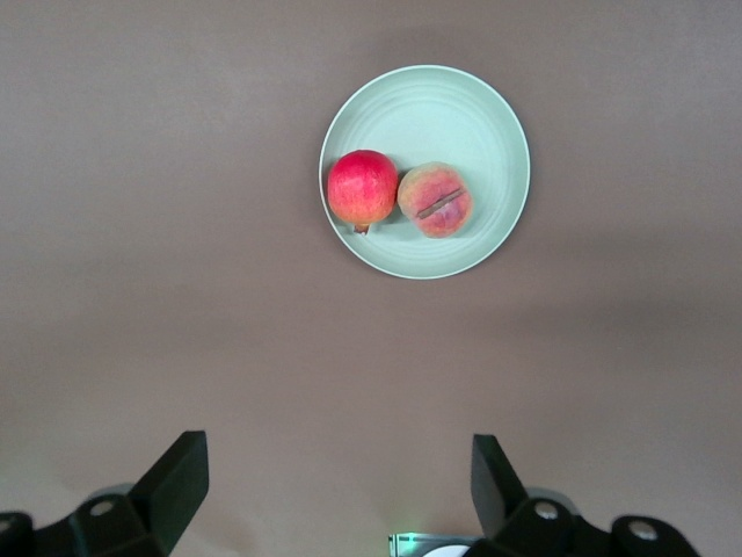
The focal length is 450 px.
State whether the green plate at [419, 115] appears left or right of the gripper. Reply in plain English.
=> Right!
As viewed from the wrist camera, by how much is the fruit at [364, 180] above or below the gripper's line? Reply in plain English.
=> It's 4.9 inches up.
Teleop question: on the wrist feed, do I drive up or down to aim at the green plate at [419, 115]? Reply in plain English.
=> Direction: up.
Work out how far the fruit at [364, 180] is from the camera's viewpoint. Reply in plain English.
=> Depth: 17.7 inches.
Is the green plate at [419, 115] beyond where the jaws end up after a 6 inches advance along their pointing direction? Write 1 for yes and 0 for no.
=> 1
